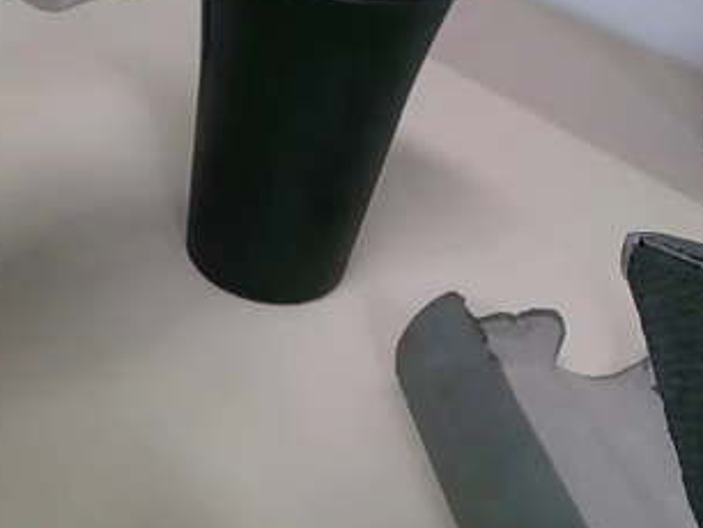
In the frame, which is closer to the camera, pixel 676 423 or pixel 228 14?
pixel 676 423

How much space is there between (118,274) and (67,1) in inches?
5.07

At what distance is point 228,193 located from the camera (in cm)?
27.4

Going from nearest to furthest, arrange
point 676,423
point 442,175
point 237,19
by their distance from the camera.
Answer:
point 676,423, point 237,19, point 442,175

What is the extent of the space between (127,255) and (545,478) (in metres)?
0.160

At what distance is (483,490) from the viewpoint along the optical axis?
23.7cm

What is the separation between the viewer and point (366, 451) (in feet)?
0.859

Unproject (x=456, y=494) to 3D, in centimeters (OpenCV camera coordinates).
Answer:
(2.7, 6.0, 24.8)

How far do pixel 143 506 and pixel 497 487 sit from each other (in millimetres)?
87

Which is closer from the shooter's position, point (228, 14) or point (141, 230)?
point (228, 14)

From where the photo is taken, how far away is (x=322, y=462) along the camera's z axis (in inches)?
10.00

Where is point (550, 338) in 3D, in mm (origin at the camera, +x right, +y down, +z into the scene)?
(62, 23, 301)

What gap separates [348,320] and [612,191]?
0.604ft

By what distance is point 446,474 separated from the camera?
252 mm

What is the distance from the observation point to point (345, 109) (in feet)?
0.829

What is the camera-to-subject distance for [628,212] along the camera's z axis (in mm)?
424

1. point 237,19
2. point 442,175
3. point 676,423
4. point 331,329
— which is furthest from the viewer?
point 442,175

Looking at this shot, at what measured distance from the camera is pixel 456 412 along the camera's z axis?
0.821ft

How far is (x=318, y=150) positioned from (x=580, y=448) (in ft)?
0.389

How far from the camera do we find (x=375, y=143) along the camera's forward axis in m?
0.273

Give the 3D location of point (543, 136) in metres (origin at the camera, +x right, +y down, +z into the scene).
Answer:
(0.096, -0.065, 0.477)

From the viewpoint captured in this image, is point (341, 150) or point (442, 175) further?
point (442, 175)

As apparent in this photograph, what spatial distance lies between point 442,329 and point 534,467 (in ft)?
0.160
